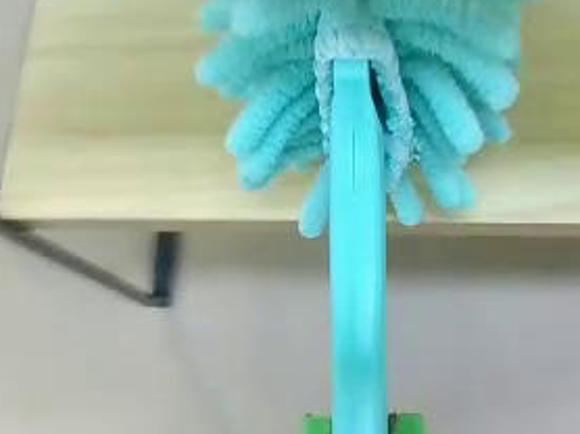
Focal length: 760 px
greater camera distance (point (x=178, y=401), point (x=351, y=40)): point (x=178, y=401)
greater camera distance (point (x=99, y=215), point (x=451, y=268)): point (x=451, y=268)
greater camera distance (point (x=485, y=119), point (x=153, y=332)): point (x=153, y=332)
